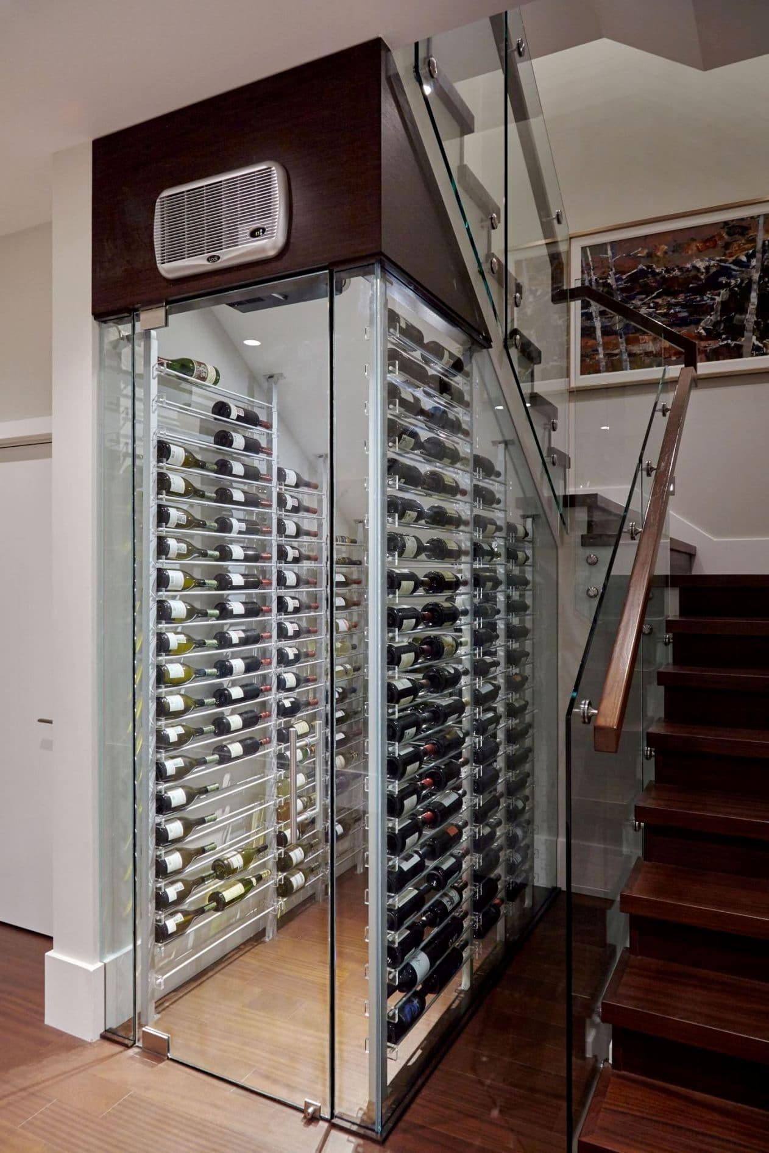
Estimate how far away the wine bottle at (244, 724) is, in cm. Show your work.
Edge pixels: (213, 728), (269, 716)
Actual size ≈ 17.4 cm
Size in pixels = sqrt((269 - 213)^2 + (728 - 716)^2) = 57 px
Focal length ≈ 770 px
Distance from the camera = focal length * actual size / size in pixels = 770 * 17.4 / 57 = 235.1 cm
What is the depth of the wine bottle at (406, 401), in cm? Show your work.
Edge pixels: (387, 390), (422, 409)
Actual size ≈ 11.5 cm
Size in pixels = sqrt((422 - 387)^2 + (409 - 390)^2) = 40 px
Distance from the camera = focal length * actual size / size in pixels = 770 * 11.5 / 40 = 221.4 cm
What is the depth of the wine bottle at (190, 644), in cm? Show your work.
Edge pixels: (156, 643), (218, 644)
Actual size ≈ 19.2 cm
Size in pixels = sqrt((218 - 156)^2 + (644 - 643)^2) = 62 px
Distance from the camera = focal length * actual size / size in pixels = 770 * 19.2 / 62 = 238.5 cm
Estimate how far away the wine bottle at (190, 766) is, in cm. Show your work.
Edge pixels: (155, 769), (218, 763)
Actual size ≈ 19.6 cm
Size in pixels = sqrt((218 - 155)^2 + (769 - 763)^2) = 63 px
Distance from the camera = focal length * actual size / size in pixels = 770 * 19.6 / 63 = 239.6 cm
